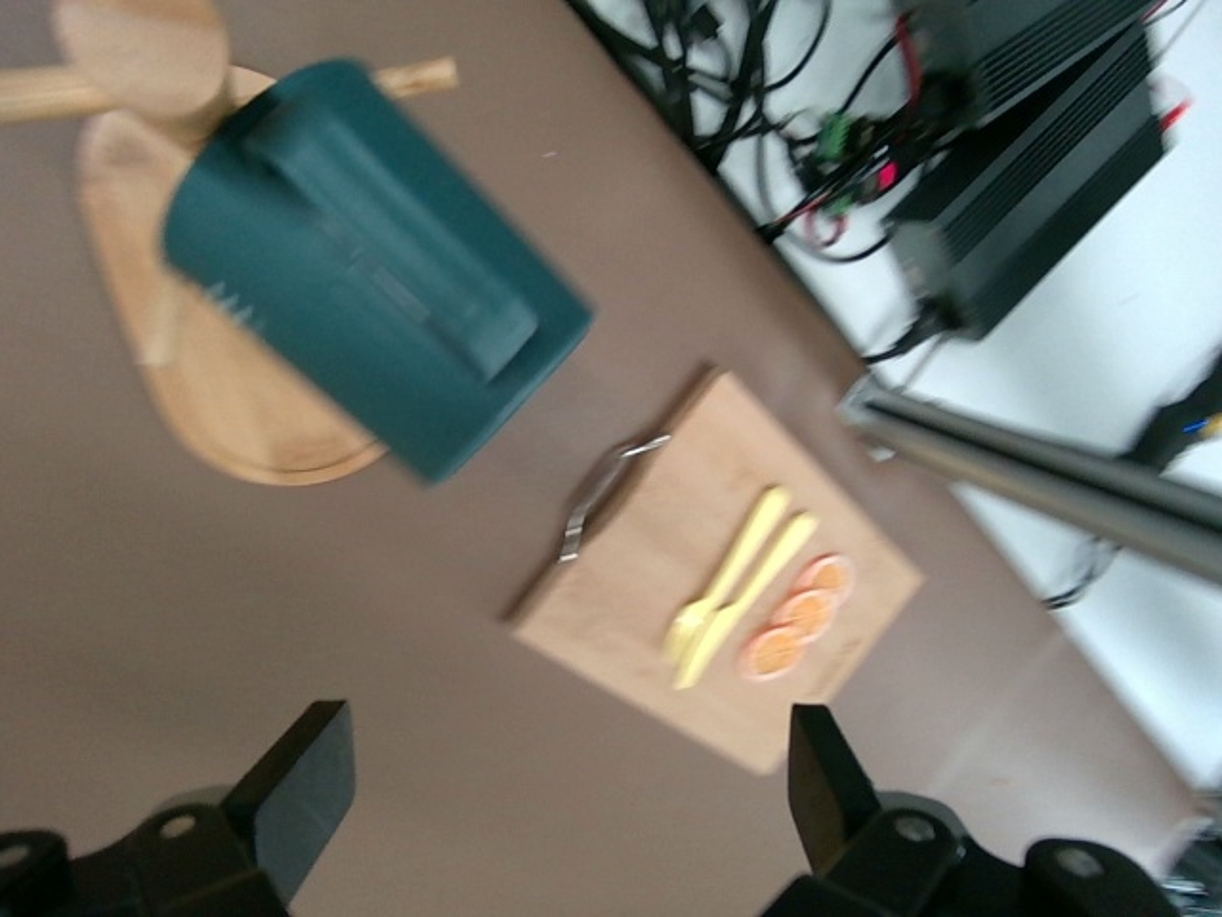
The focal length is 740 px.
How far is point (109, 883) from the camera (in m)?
0.100
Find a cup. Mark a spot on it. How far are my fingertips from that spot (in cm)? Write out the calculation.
Where the fingertips would meet: pixel (570, 746), depth ≈ 16.4 cm
Cup: pixel (363, 270), depth ≈ 17.7 cm
Ahead = object depth − fingertip depth = 17.7 − 16.4 = 1.3 cm
Right of the fingertips ≈ -5.0 cm
Down from the fingertips ≈ -10.9 cm
Total distance = √(ahead² + right² + down²) = √(1.3² + (-5.0)² + (-10.9)²) = 12.1 cm
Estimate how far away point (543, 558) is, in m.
0.529
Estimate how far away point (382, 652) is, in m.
0.496
